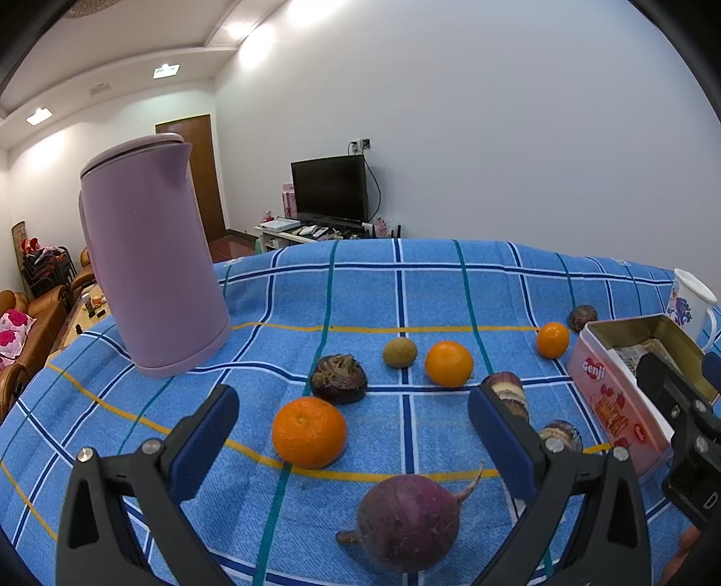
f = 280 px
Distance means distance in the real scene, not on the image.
**Question:** Tell me the distance between pixel (339, 124) and pixel (173, 350).
**Answer:** 1971 millimetres

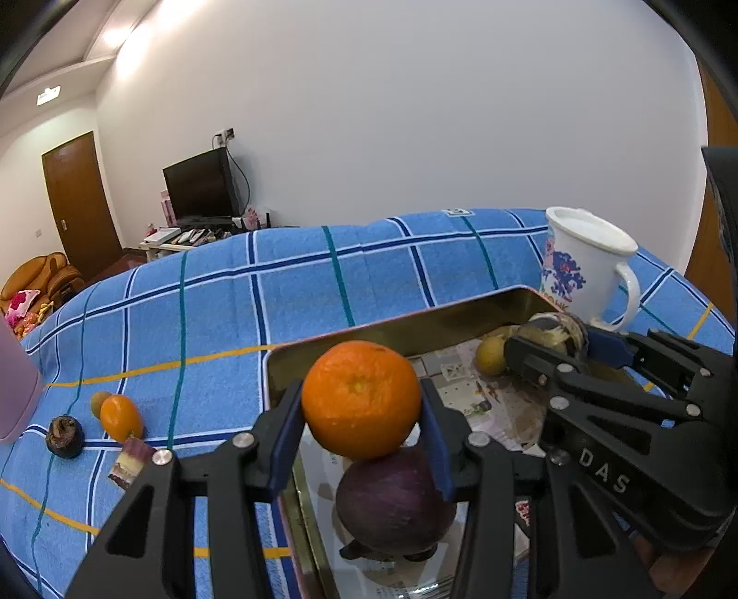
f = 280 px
**Question:** Tell me the distance between pixel (312, 479) and pixel (189, 224).
**Answer:** 2128 millimetres

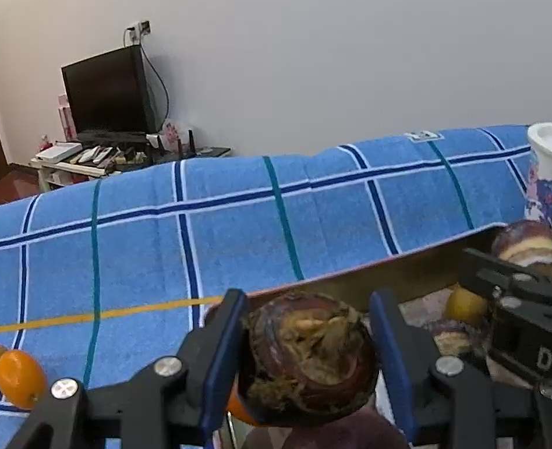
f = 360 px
**Question:** Tell me the distance between pixel (406, 365) and pixel (227, 18).
**Answer:** 1488 millimetres

